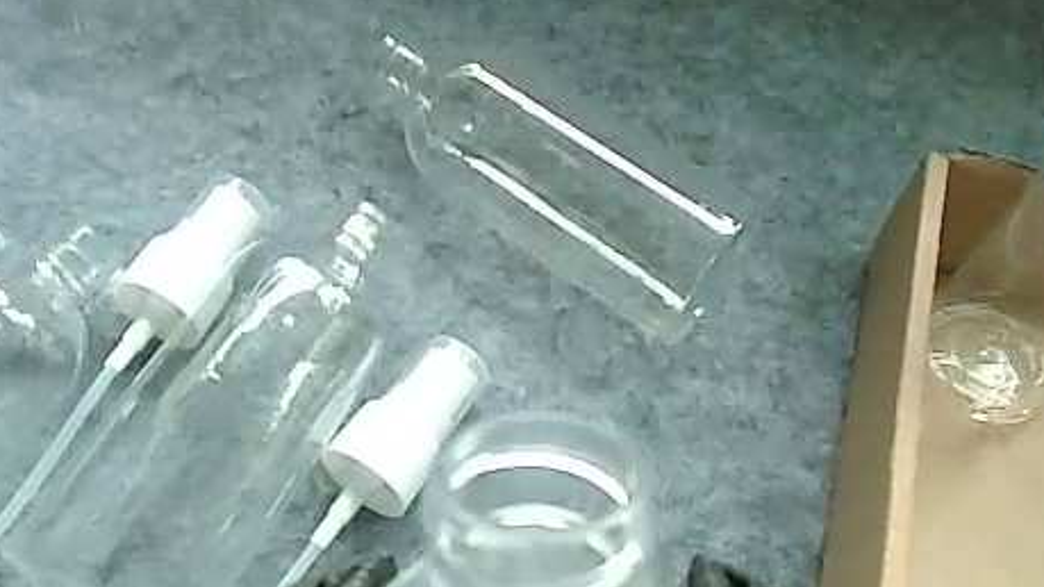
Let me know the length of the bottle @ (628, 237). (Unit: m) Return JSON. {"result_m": 0.116}
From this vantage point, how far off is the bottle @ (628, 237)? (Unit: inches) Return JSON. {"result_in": 11.4}
